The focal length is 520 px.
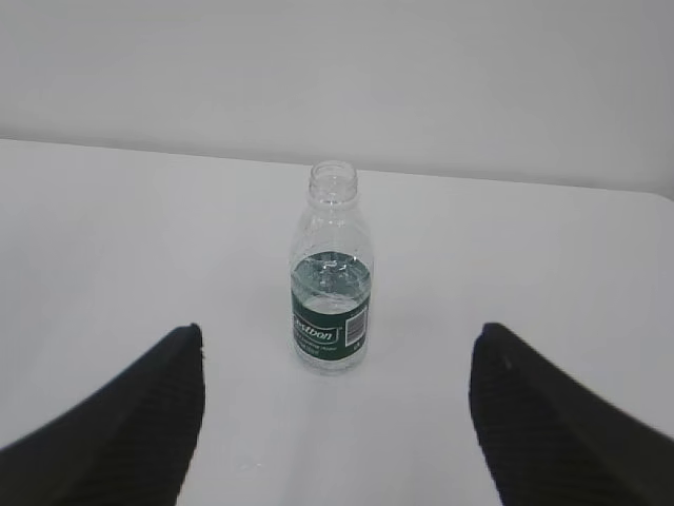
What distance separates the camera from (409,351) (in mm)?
422

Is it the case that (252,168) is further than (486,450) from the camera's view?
Yes

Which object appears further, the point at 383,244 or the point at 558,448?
the point at 383,244

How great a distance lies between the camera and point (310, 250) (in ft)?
1.083

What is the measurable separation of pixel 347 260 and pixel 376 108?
30.3cm

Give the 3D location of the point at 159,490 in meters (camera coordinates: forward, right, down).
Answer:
(0.093, -0.032, 0.046)

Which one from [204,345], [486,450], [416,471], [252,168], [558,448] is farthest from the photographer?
[252,168]

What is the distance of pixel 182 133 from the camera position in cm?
63.7

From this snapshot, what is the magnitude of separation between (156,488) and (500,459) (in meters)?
0.065

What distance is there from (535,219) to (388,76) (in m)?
0.219

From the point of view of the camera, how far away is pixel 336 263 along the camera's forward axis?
0.328 m

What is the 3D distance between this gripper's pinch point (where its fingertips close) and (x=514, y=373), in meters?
0.042

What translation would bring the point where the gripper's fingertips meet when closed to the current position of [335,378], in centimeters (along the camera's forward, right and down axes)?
(28.1, -0.2, 8.7)

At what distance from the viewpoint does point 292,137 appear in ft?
2.045

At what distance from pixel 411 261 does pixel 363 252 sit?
0.569ft

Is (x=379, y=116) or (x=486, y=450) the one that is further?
(x=379, y=116)

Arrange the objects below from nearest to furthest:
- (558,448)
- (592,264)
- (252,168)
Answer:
(558,448) → (592,264) → (252,168)

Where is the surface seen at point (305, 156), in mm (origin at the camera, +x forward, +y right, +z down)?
(641, -42, -96)

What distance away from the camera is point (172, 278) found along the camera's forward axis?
47.7 centimetres

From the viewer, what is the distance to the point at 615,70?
524 millimetres

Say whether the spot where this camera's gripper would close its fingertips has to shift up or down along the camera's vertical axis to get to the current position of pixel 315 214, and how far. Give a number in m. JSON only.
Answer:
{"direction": "up", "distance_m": 0.037}

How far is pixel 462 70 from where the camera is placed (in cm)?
54.2

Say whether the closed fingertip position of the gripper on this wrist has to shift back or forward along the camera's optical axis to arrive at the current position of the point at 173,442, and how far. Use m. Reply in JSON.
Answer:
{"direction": "back", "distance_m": 0.022}

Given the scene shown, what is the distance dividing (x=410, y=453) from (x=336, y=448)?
51mm

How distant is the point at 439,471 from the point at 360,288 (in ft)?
0.440

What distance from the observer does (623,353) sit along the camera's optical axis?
0.423 metres

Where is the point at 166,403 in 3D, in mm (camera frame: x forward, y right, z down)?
(95, -32, 31)
